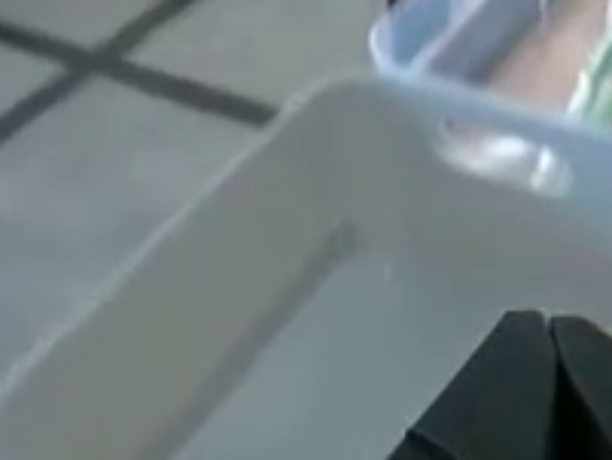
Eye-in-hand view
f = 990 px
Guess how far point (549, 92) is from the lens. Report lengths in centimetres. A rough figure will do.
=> 47 cm
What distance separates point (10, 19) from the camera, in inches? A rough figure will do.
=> 96 in
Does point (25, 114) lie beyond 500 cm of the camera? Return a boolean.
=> false
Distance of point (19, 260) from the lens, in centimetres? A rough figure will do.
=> 178 cm
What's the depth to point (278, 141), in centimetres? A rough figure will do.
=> 35 cm
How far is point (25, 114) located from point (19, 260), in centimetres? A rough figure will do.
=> 45 cm
